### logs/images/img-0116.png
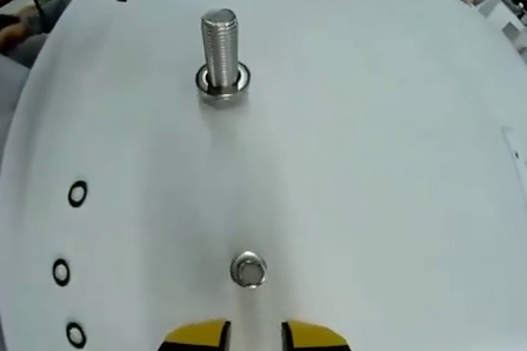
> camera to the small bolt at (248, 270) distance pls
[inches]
Roughly 5.3 inches.
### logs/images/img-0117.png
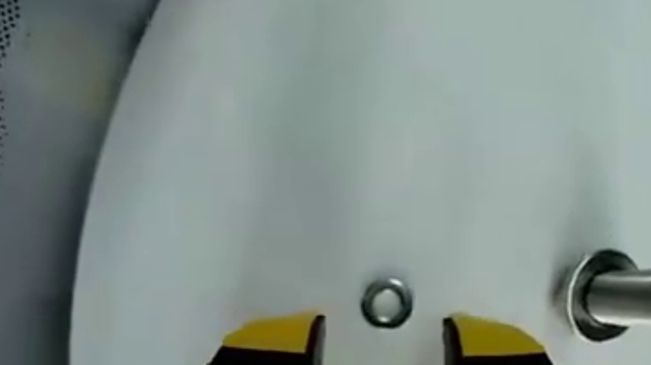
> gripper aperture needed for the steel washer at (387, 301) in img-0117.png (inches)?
Roughly 0.7 inches.
